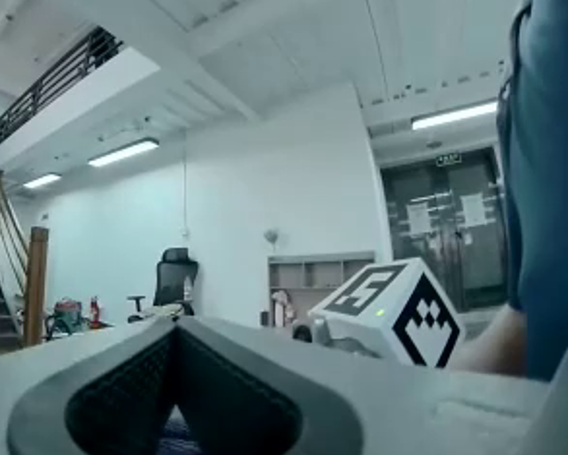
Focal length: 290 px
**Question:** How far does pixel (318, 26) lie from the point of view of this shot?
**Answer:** The camera is 6.4 feet from pixel (318, 26).

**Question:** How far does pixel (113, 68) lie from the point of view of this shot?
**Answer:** The camera is 6.5 feet from pixel (113, 68).

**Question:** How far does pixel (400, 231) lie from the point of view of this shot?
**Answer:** The camera is 16.6 feet from pixel (400, 231).

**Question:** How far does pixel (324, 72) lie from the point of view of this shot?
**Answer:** The camera is 8.3 feet from pixel (324, 72).

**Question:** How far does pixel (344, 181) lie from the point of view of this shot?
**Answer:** The camera is 8.6 feet from pixel (344, 181).

